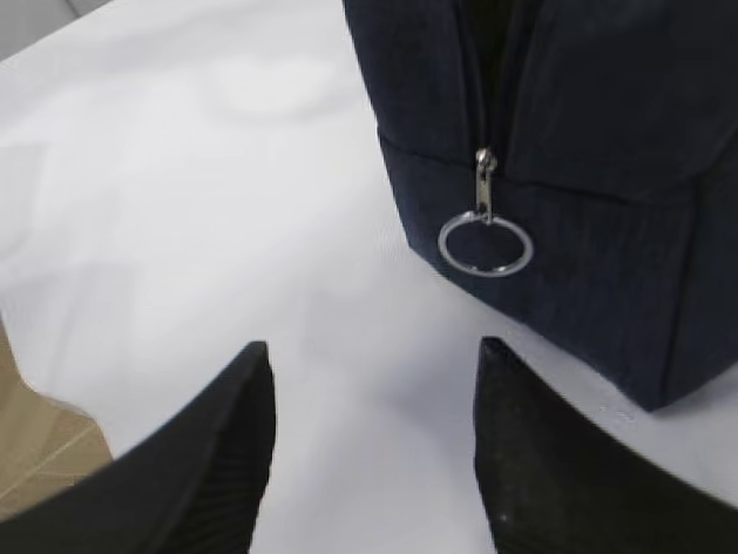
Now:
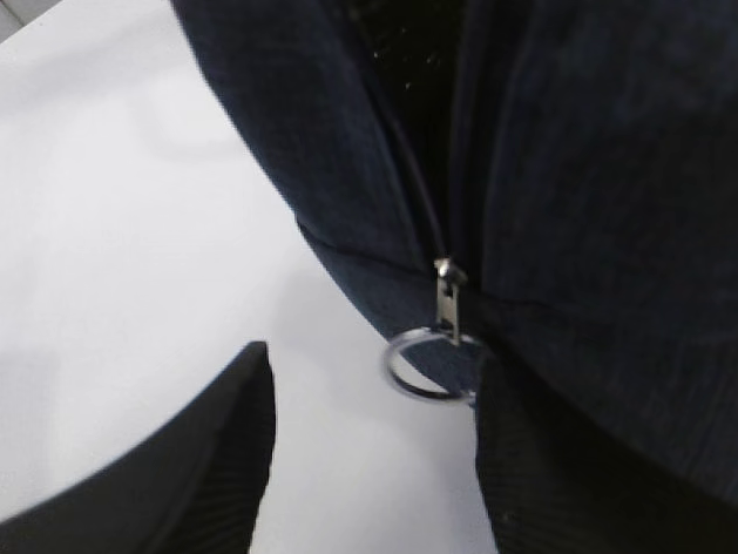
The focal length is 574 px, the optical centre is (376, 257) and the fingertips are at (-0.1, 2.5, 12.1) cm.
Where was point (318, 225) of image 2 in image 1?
[396, 133]
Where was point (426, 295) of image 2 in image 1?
[467, 183]
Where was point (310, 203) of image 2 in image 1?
[395, 112]
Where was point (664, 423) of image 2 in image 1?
[616, 272]
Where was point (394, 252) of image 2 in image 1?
[448, 149]
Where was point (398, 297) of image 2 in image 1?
[446, 188]
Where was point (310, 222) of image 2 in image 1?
[390, 130]
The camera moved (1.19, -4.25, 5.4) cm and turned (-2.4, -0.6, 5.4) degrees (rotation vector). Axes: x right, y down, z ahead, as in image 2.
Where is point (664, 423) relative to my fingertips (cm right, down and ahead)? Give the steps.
In image 1: (616, 272)
Lens distortion: small
With the camera's turn undone = (616, 272) rotated by (2.4, 0.6, -5.4) degrees = (622, 225)
Disparity in y = 225 − 423 = -198 px
Pixels from centre = 225 − 257 = -32 px
Depth = (focal length × move down − pixels from centre × move ahead) ÷ disparity = (574 × (-4.25) − (-32) × 5.4) ÷ (-198) = (-2439.5 − (-172.8)) ÷ (-198) = -2266.7 ÷ (-198) = 11.4 cm
Right of the camera = (x − centre x) × depth ÷ focal length = (664 − 376) × 11.4 ÷ 574 = 5.7 cm
Down from the camera = (y − centre y) × depth ÷ focal length = (423 − 257) × 11.4 ÷ 574 = 3.3 cm
From the fingertips = (right, down, depth) − fingertips = (5.7, 3.3, 11.4) − (-0.1, 2.5, 12.1) = (5.8, 0.8, -0.7) cm
If I closed now, would that point be between the fingertips? no
